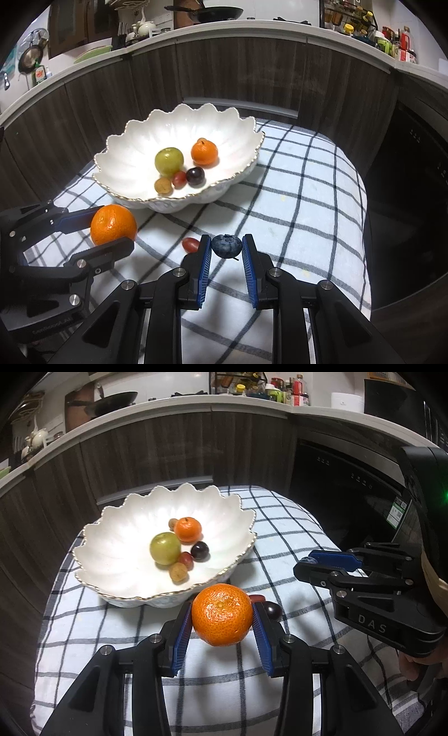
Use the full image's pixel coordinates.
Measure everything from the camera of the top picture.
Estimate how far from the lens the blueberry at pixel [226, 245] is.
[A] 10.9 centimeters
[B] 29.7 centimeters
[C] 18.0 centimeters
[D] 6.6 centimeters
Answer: [A]
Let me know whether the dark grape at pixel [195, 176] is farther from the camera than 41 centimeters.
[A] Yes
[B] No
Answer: [B]
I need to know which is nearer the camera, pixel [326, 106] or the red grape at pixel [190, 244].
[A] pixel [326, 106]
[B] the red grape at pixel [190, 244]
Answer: [B]
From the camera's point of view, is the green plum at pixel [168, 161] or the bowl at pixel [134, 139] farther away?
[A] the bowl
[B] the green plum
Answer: [A]
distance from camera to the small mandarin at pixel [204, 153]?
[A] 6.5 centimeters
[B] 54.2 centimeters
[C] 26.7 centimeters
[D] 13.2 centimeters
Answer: [C]
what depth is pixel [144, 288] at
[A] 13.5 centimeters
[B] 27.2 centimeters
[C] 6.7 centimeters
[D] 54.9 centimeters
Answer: [C]
